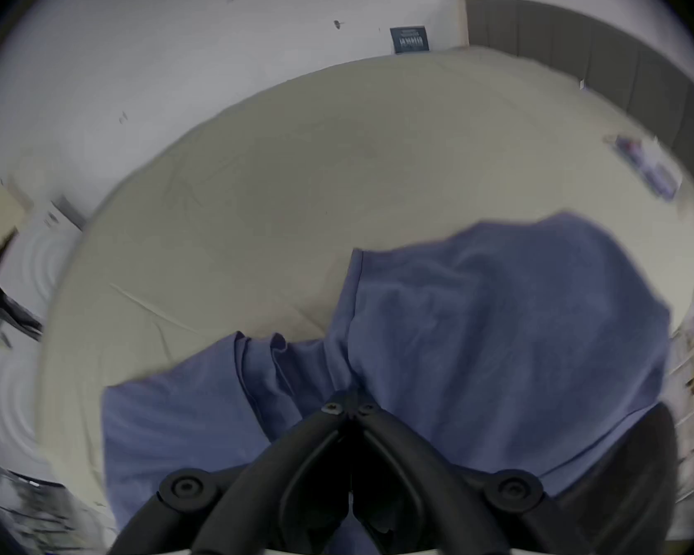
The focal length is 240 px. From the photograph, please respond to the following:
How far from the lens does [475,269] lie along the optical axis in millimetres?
156

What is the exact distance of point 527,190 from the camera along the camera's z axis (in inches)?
7.65

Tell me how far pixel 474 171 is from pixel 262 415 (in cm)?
29.5

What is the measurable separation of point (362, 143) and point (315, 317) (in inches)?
8.91

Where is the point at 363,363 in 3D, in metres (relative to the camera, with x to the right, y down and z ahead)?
(0.009, 0.048, 0.126)

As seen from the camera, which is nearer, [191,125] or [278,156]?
[278,156]

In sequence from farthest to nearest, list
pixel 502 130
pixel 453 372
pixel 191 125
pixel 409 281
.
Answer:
pixel 191 125 → pixel 502 130 → pixel 409 281 → pixel 453 372

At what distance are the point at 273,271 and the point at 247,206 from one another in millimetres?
99

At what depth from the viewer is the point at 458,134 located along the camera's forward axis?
0.847 ft

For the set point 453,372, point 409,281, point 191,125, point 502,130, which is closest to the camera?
point 453,372

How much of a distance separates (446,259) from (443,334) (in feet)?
0.19

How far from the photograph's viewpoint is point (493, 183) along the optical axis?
20.3 centimetres

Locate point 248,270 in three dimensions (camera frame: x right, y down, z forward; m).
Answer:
(-0.083, -0.007, 0.189)

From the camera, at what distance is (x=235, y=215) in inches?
9.05

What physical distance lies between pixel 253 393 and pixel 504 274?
19.5cm

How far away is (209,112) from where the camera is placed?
2.357 ft

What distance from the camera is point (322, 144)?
0.28m

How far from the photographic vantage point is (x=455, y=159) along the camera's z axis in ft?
0.75

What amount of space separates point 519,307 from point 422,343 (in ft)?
0.27

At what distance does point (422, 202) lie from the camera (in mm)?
199

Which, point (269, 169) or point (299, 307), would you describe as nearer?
point (299, 307)

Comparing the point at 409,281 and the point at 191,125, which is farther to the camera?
the point at 191,125

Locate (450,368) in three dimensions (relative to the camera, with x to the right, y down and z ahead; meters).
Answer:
(0.065, 0.056, 0.130)
